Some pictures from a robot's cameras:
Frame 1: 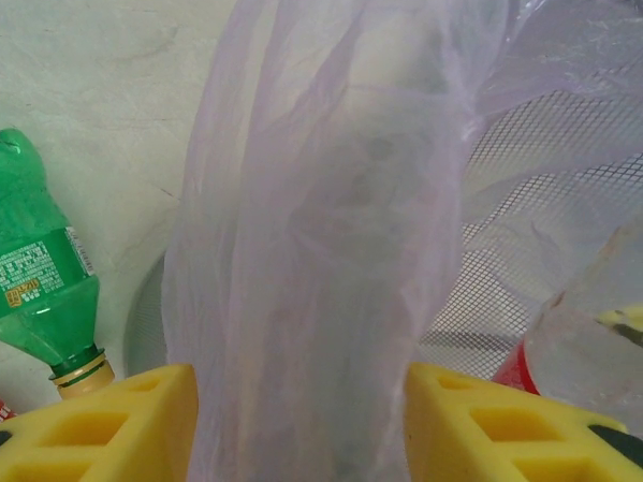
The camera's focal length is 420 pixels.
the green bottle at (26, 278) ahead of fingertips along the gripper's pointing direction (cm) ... 12
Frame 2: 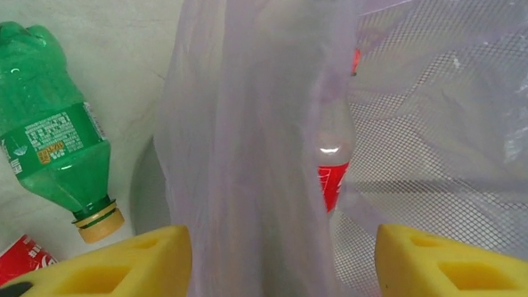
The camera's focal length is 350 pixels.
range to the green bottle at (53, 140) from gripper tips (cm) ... 21
